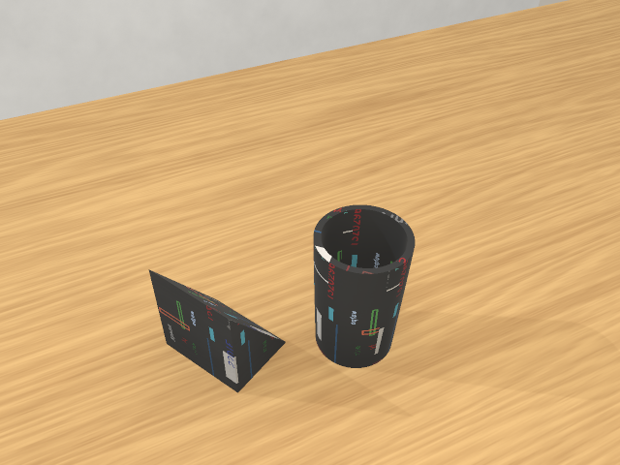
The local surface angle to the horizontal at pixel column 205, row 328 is 90 deg.
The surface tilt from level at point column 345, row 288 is 88 deg.
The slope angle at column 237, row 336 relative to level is 90 deg.
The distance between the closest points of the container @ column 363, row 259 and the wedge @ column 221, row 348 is 0.014 m.
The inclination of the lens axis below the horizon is 42 deg.
